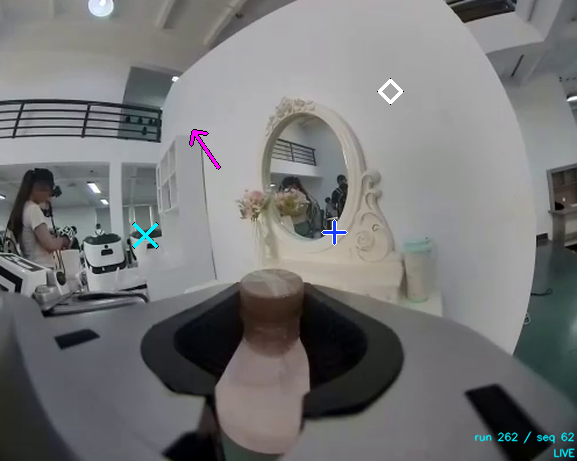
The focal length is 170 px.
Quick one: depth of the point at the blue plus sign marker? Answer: around 0.67 metres
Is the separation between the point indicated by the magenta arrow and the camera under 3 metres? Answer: yes
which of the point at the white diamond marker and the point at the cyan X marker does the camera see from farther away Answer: the point at the cyan X marker
